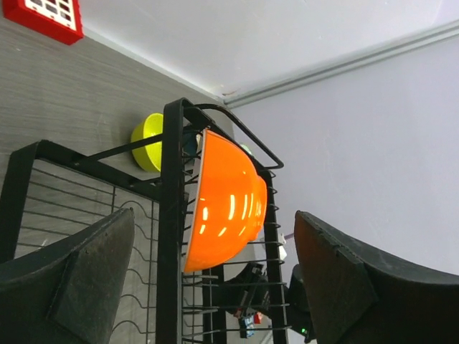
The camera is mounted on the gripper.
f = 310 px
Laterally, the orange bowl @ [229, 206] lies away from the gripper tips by 0.011 m to the right.
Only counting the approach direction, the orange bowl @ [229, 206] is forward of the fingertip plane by 0.040 m.
